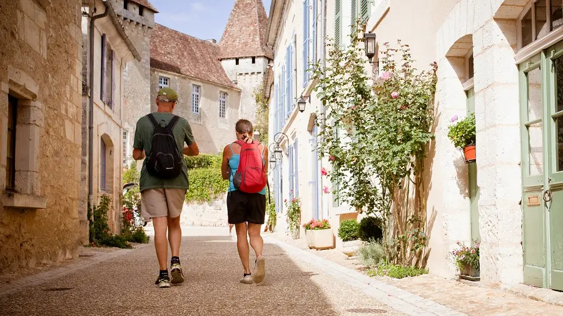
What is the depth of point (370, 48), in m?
8.289
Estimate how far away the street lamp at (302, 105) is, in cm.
1439.1
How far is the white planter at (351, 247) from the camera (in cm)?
954.7
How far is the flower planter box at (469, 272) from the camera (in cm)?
589.8
